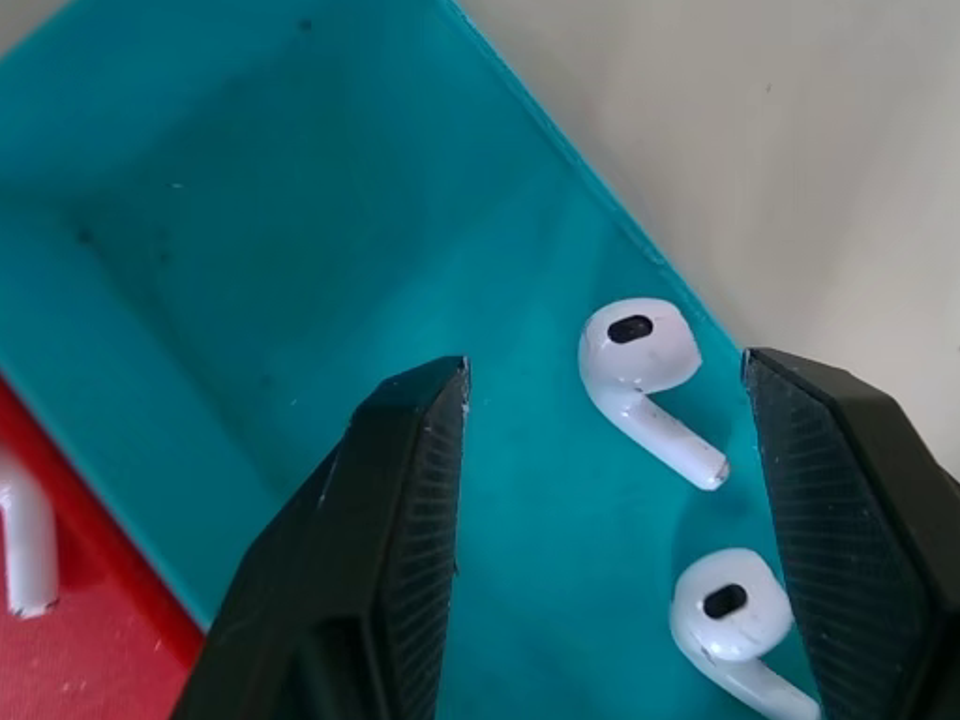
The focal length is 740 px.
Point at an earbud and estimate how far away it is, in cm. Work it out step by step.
Location: (638, 351)
Opposite edges: (623, 300), (666, 463)
Apparent size = √((666 − 623)² + (463 − 300)²) = 169 px
Actual size ≈ 2.5 cm
Depth = focal length × actual size ÷ apparent size = 740 × 2.5 ÷ 169 = 10.9 cm
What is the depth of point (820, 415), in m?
0.079
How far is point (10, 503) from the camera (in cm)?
11.4
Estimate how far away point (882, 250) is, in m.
0.129
